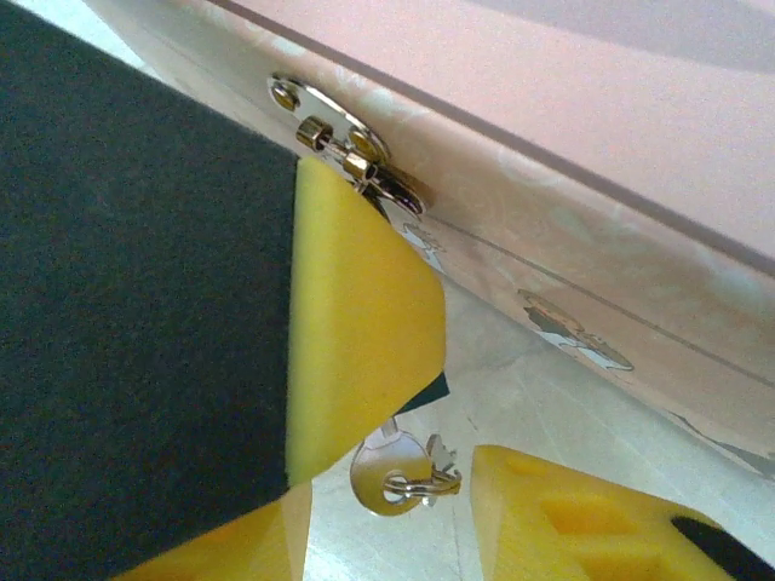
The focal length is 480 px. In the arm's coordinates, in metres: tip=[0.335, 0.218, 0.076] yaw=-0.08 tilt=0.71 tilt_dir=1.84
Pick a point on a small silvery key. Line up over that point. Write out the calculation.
Small silvery key: at (394, 470)
Where the gripper would land: (408, 460)
Gap right in the image: about -0.004 m
Gap up in the image: about -0.002 m
Image right, in the arm's axes = (cos(yaw), sin(yaw)) = (cos(-0.08), sin(-0.08)) = (0.997, -0.080)
Image up, in the arm's axes = (-sin(yaw), cos(yaw)) = (0.080, 0.997)
Move = gap right * image right + gap up * image up = -0.004 * (0.997, -0.080) + (-0.002) * (0.080, 0.997) = (-0.004, -0.002) m
New position = tip + move = (0.335, 0.218) + (-0.004, -0.002) = (0.331, 0.216) m
Distance to move = sqrt((-0.004)^2 + (-0.002)^2) = 0.004 m
Lined up before moving (within 0.02 m)? 0.004 < 0.02, so yes
